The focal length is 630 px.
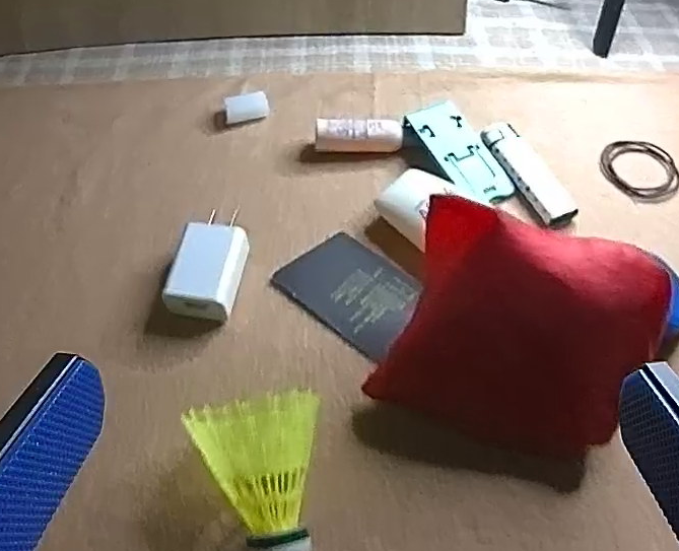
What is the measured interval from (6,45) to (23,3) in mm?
47

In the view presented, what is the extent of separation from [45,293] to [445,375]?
0.230 metres

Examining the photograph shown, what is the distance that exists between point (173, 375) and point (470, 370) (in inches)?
5.83

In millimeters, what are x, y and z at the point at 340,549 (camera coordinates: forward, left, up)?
(261, 0, -123)

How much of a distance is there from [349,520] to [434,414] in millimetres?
63

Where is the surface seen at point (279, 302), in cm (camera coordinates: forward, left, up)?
(33.4, 3.2, -1.5)

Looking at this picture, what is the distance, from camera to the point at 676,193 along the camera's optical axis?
1.183 feet

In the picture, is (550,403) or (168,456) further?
(168,456)

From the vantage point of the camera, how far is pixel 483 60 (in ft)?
1.463

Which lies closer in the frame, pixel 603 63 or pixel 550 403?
pixel 550 403

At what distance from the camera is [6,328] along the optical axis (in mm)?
327

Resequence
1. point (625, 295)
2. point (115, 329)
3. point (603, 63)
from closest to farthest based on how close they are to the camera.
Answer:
point (625, 295) < point (115, 329) < point (603, 63)

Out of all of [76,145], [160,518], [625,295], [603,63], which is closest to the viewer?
[625,295]

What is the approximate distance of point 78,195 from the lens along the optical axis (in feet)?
1.251

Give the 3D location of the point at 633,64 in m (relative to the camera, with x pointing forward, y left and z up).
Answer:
(0.440, -0.237, 0.163)

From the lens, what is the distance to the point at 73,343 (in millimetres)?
322

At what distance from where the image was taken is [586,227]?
351 millimetres

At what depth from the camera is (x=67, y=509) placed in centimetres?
27.1

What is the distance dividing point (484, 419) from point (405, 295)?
8.5 cm

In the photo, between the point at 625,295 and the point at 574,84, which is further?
the point at 574,84

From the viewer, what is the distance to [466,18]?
452 mm

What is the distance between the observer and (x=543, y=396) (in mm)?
263

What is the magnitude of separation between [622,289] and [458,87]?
0.738 feet
